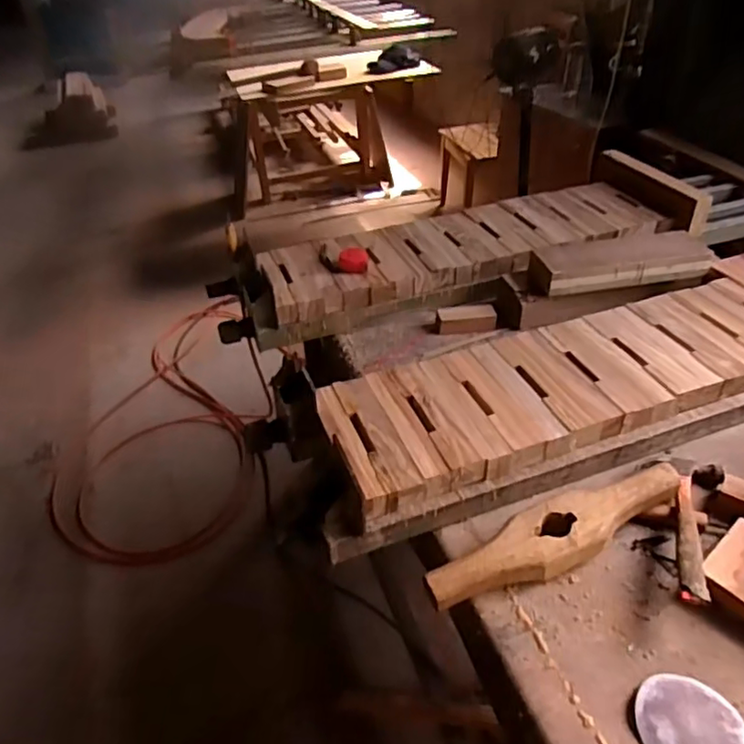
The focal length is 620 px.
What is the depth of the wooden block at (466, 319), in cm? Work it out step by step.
Edge pixels: (435, 321), (497, 317)
Physical size ≈ 13.0 cm
Size in pixels = √((497 − 435)² + (321 − 317)²) = 62 px
Distance from the camera = focal length × physical size / size in pixels = 620 × 13.0 / 62 = 130.0 cm
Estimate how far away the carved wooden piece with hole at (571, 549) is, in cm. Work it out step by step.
Edge pixels: (432, 598), (678, 474)
Physical size ≈ 38.2 cm
Size in pixels = √((678 − 432)² + (598 − 474)²) = 275 px
Distance from the camera = focal length × physical size / size in pixels = 620 × 38.2 / 275 = 86.1 cm
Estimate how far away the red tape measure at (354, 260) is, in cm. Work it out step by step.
Edge pixels: (337, 260), (369, 260)
Physical size ≈ 6.8 cm
Size in pixels = 369 − 337 = 32 px
Distance from the camera = focal length × physical size / size in pixels = 620 × 6.8 / 32 = 131.8 cm
